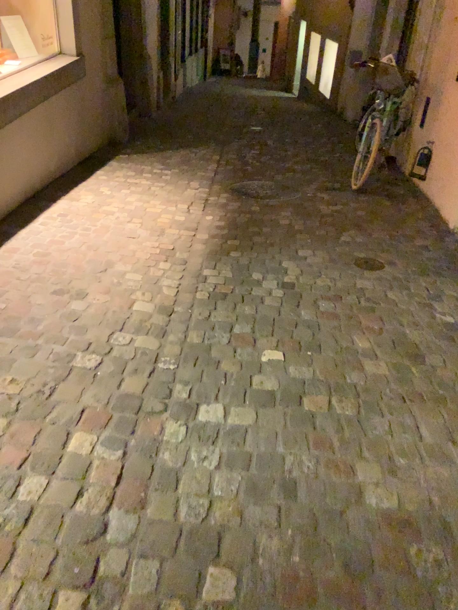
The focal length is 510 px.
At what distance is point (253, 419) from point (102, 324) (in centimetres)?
88

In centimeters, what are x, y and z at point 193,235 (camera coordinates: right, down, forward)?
(-24, -42, 343)

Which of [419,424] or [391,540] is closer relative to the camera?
[391,540]

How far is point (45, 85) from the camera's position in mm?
3701

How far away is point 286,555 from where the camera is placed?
136 cm

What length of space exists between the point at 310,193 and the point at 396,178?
3.29 feet

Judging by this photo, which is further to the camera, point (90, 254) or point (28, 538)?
point (90, 254)

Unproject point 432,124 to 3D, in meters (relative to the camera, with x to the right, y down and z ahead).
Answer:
(1.82, -1.56, 4.53)

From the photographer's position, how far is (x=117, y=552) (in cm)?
134

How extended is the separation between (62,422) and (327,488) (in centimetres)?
91

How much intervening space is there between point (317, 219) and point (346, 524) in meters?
2.75

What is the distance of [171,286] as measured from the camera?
2.75 m

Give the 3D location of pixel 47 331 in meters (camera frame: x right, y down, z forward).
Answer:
(-0.79, 0.14, 2.21)

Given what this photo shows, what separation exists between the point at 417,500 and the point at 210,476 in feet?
2.08

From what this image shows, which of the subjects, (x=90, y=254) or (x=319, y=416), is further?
(x=90, y=254)

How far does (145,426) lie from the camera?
5.82 feet

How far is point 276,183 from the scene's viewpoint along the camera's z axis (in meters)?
4.73

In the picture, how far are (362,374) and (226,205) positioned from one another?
7.62ft

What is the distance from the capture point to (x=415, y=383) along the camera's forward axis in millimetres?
2082

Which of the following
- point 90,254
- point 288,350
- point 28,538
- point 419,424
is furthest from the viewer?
point 90,254

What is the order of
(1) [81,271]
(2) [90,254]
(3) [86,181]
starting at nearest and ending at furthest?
(1) [81,271] → (2) [90,254] → (3) [86,181]

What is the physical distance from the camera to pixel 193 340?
2.29 m

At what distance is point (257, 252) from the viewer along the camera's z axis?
10.7 ft
